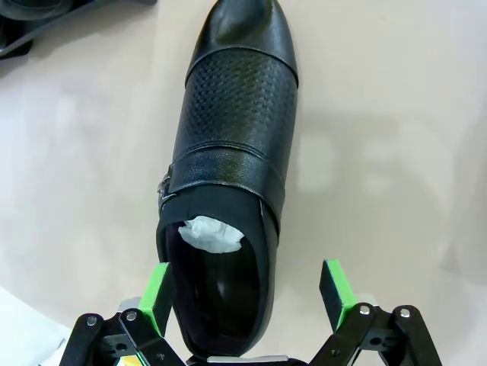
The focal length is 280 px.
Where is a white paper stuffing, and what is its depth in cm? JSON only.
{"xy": [214, 232], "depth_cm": 14.8}
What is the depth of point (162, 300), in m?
0.114
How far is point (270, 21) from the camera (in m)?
0.166
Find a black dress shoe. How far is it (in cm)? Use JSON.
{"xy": [240, 130], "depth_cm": 14.8}
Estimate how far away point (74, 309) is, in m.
0.311
